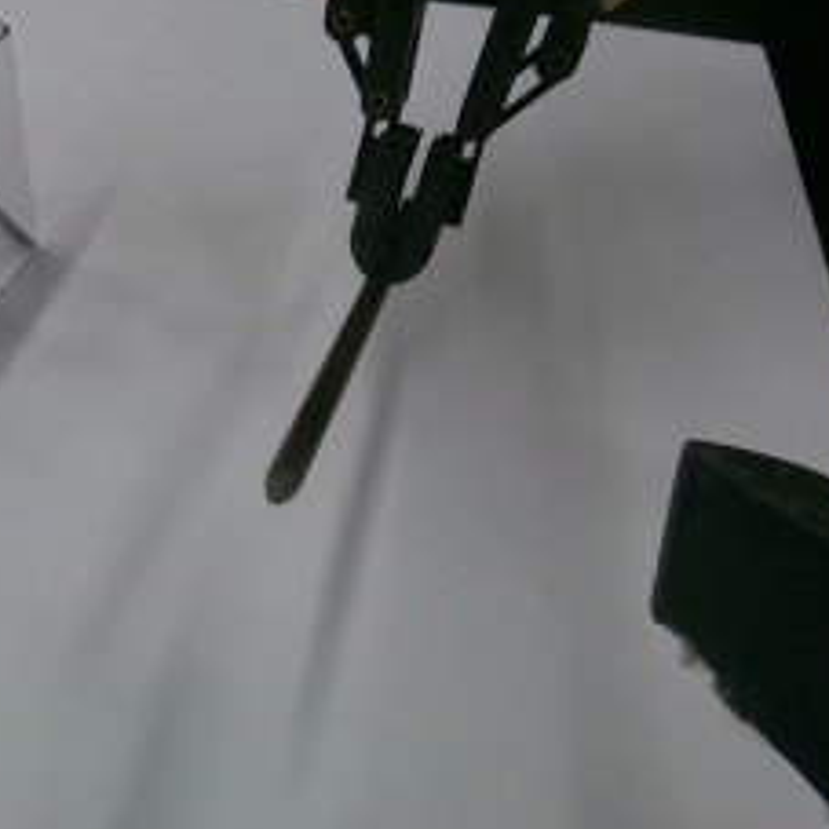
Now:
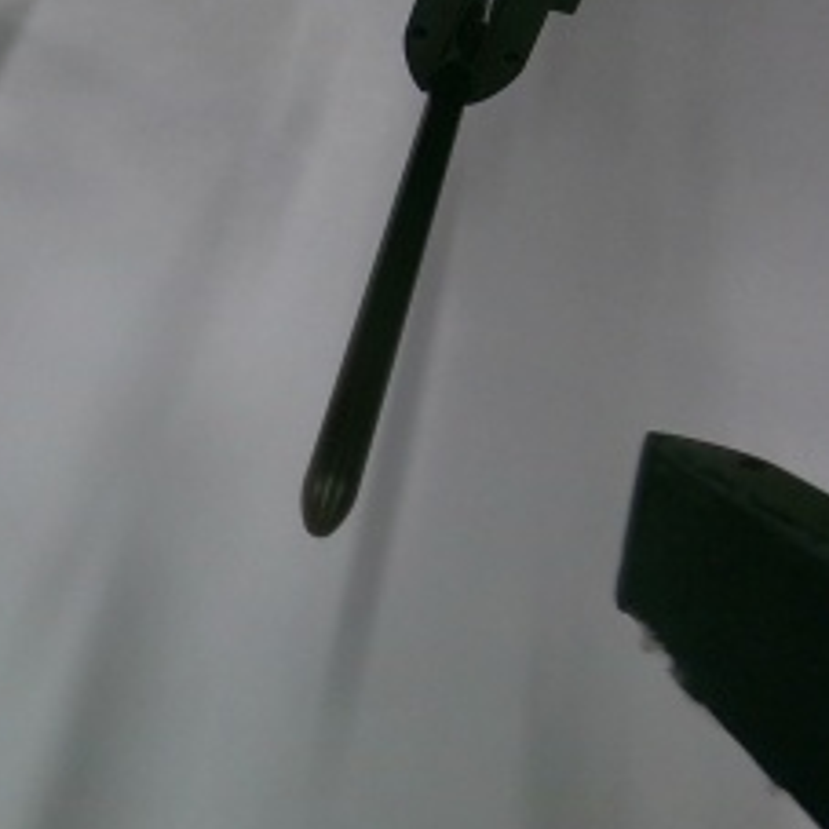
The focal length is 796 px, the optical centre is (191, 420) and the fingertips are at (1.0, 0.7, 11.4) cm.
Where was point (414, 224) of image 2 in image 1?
[352, 342]
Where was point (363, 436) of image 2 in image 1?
[312, 439]
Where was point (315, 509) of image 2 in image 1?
[275, 491]
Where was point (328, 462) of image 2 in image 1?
[289, 462]
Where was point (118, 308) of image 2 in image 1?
[144, 453]
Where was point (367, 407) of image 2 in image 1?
[319, 417]
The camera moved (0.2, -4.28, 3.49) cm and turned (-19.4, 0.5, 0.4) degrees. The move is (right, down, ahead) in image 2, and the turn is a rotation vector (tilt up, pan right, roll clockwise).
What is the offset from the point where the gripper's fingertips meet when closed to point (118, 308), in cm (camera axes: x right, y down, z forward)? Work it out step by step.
In image 1: (144, 453)
Lens distortion: small
With the camera's turn undone = (144, 453) rotated by (19.4, -0.5, -0.4) degrees = (134, 177)
Disparity in y = 177 - 308 = -131 px
Pixels from centre = 177 - 420 = -243 px
Depth = (focal length · move down - pixels from centre · move ahead) / disparity = (796 · (-4.28) - (-243) · 3.49) / (-131) = (-3406.88 - (-848.07)) / (-131) = -2558.81 / (-131) = 19.5 cm
Right of the camera = (x - centre x) · depth / focal length = (118 - 191) · 19.5 / 796 = -1.8 cm
Down from the camera = (y - centre y) · depth / focal length = (308 - 420) · 19.5 / 796 = -2.7 cm
From the fingertips = (right, down, depth) - fingertips = (-1.8, -2.7, 19.5) - (1.0, 0.7, 11.4) = (-2.8, -3.4, 8.1) cm
Between the fingers? no
